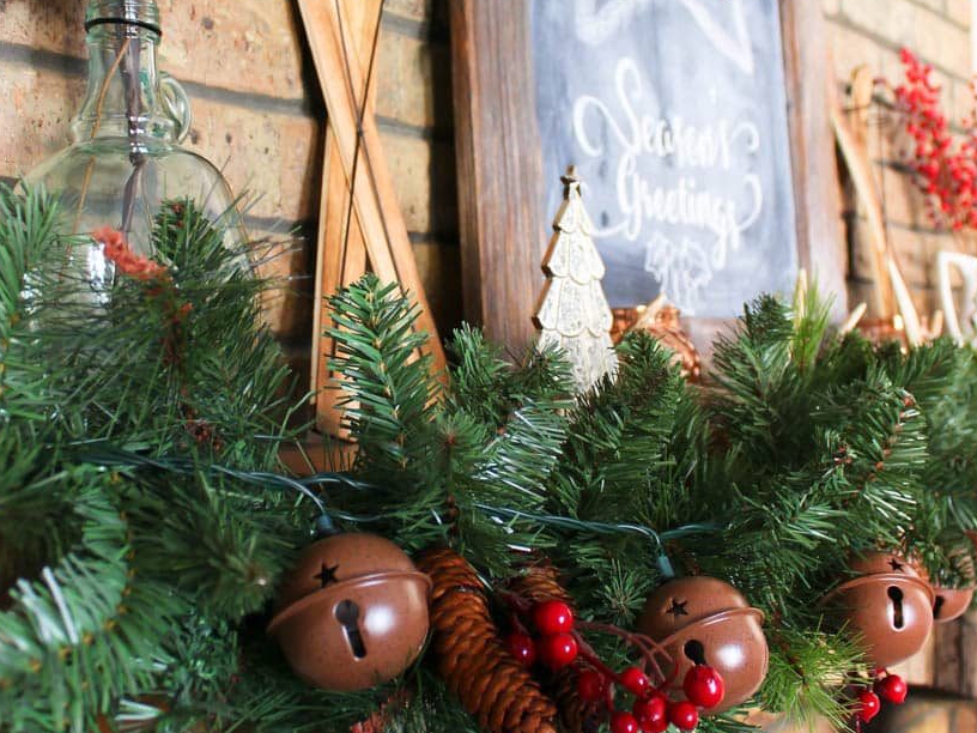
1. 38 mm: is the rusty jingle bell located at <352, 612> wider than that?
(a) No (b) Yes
(b) Yes
